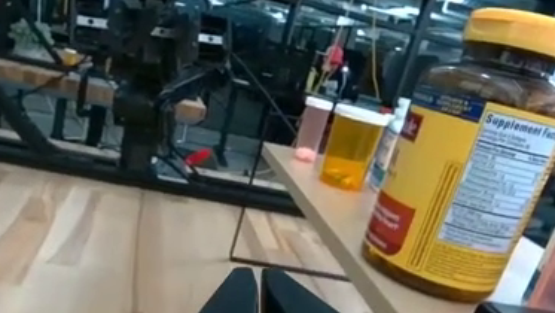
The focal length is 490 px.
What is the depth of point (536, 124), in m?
0.211
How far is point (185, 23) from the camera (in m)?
0.562
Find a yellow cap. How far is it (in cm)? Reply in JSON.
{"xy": [537, 33], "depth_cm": 21.0}
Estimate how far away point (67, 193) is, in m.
0.672
